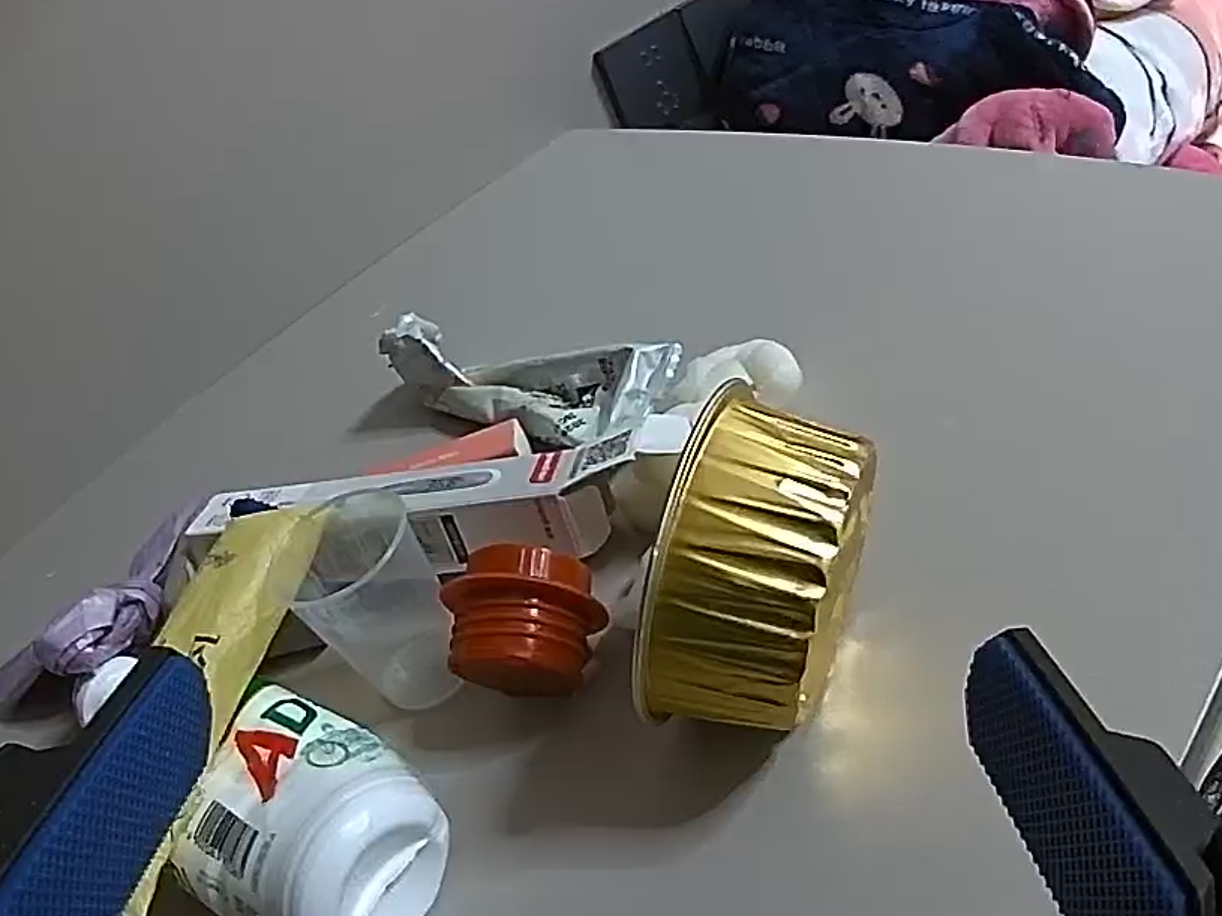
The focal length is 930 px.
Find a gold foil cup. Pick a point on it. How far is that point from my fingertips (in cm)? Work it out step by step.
Where the fingertips would meet: pixel (596, 643), depth ~ 12.9 cm
Gold foil cup: pixel (754, 559), depth ~ 17.4 cm
Forward = object depth - fingertip depth = 17.4 - 12.9 = 4.5 cm
Right of the fingertips ~ 3.1 cm
Down from the fingertips ~ -0.4 cm
Total distance = sqrt(forward**2 + right**2 + down**2) = sqrt(4.5**2 + 3.1**2 + (-0.4)**2) = 5.5 cm
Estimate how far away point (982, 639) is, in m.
0.208
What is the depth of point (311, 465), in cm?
39.4
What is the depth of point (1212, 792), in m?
0.222
